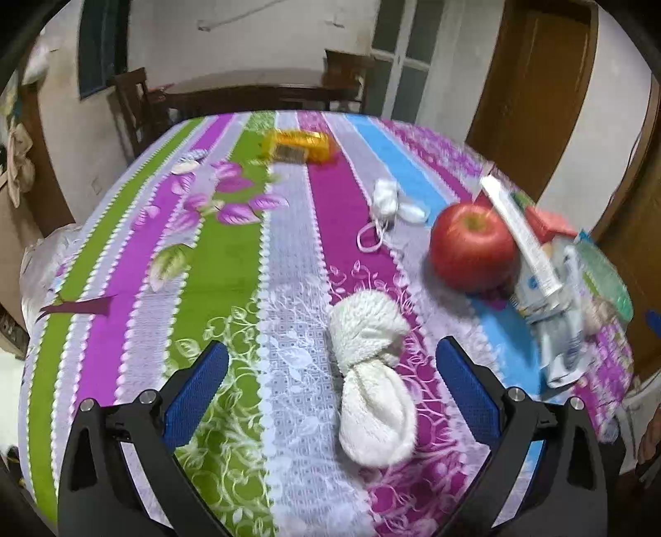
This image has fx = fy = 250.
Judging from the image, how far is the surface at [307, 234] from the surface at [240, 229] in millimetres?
60 millimetres
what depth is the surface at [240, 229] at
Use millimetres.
214 millimetres
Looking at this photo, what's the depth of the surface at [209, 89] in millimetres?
714 millimetres
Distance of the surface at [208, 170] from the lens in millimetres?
282 millimetres
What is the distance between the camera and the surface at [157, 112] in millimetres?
1187 millimetres
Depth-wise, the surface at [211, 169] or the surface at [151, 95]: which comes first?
the surface at [211, 169]
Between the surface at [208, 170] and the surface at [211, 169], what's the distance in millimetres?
4 millimetres
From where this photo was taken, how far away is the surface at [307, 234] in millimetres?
219 millimetres
